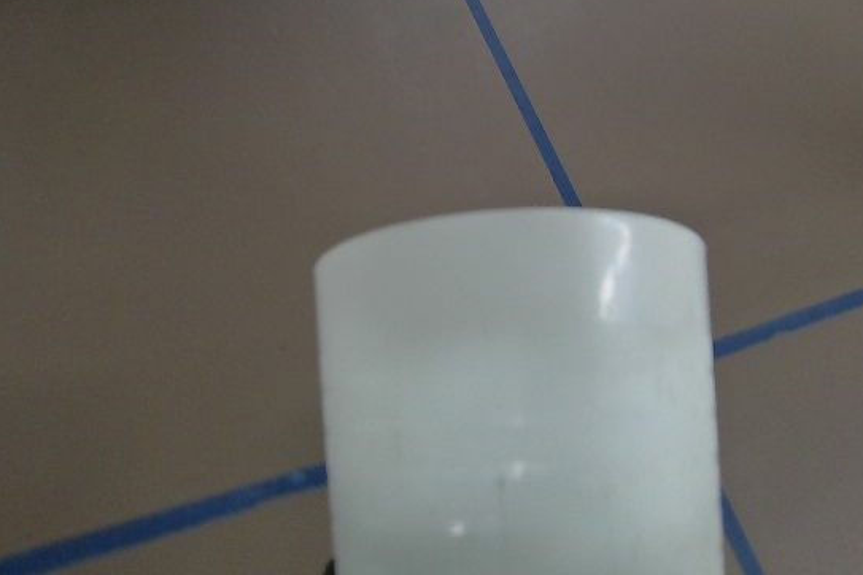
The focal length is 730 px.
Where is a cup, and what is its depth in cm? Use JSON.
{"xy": [520, 393], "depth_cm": 9.6}
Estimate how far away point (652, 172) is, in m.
0.454
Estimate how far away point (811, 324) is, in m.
0.420
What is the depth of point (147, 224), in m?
0.353
